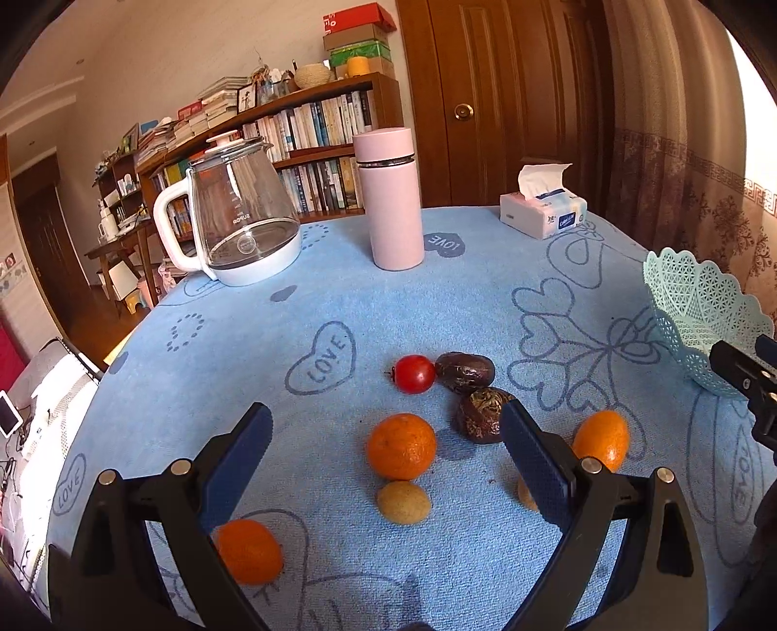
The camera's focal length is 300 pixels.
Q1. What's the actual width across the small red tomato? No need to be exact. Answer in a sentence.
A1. I'd say 3 centimetres.

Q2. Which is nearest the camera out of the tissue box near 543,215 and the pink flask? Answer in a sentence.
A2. The nearer one is the pink flask.

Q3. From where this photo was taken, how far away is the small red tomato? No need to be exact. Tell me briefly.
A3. About 20 centimetres from the camera.

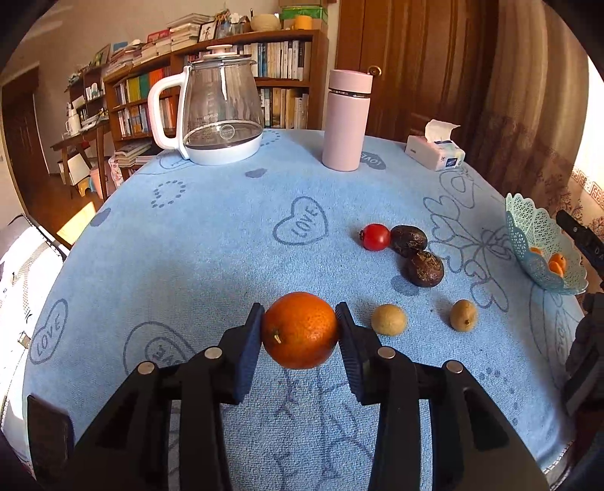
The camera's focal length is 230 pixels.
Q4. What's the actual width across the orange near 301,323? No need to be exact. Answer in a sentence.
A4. I'd say 4 centimetres.

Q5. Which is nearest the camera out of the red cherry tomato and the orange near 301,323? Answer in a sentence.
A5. The nearer one is the orange.

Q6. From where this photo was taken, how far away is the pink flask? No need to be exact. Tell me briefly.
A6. About 27 centimetres from the camera.

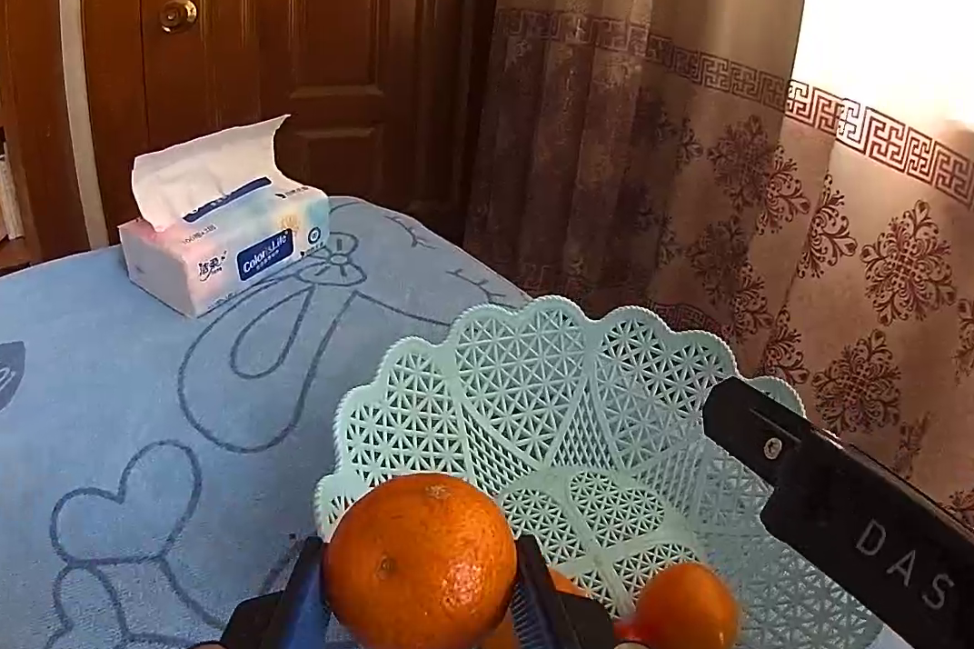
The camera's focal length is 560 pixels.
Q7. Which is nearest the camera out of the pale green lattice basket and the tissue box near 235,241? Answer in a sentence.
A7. The nearer one is the pale green lattice basket.

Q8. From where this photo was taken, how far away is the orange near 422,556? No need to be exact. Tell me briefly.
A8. About 10 centimetres from the camera.

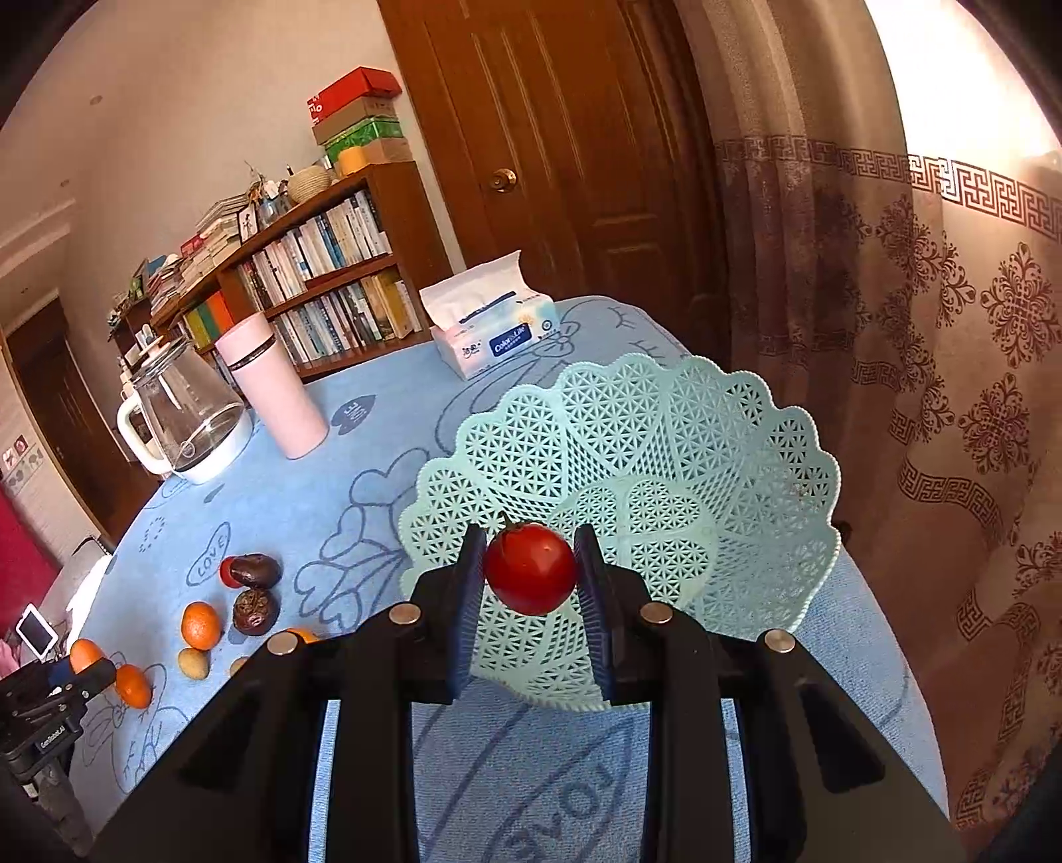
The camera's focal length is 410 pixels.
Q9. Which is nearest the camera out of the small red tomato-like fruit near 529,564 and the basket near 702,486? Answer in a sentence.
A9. The nearer one is the small red tomato-like fruit.

